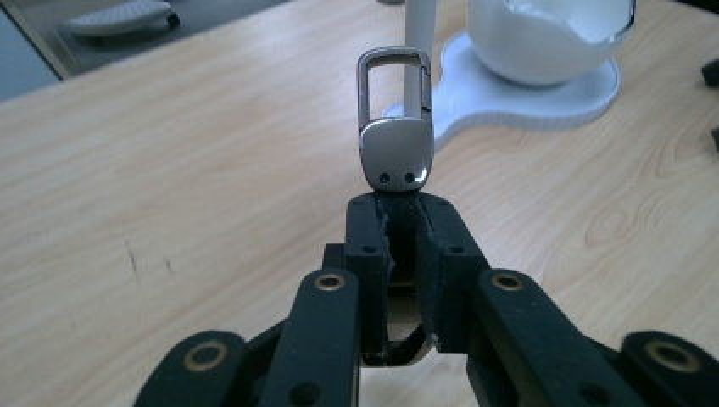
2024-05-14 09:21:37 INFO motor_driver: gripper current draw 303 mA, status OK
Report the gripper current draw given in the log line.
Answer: 303 mA
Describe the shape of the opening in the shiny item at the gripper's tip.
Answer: It is roughly rectangular with rounded corners.
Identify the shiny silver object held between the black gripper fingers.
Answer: It is a metal key clip.
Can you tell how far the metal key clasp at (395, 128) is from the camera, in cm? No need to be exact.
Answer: 11cm
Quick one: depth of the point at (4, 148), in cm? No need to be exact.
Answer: 34cm
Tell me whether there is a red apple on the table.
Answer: No, there isn't.
